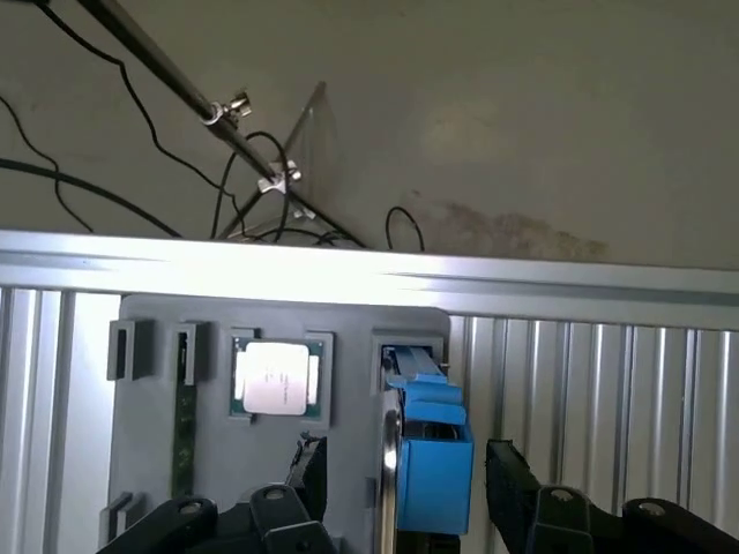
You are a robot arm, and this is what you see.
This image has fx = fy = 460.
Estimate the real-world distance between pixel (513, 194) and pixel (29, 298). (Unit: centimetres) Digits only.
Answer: 104.7
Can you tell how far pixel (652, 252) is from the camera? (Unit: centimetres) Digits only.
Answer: 111.8
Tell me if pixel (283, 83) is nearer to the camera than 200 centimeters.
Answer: yes
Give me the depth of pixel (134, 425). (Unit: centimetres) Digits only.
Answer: 28.0
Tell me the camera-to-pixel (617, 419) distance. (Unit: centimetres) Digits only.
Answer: 28.4
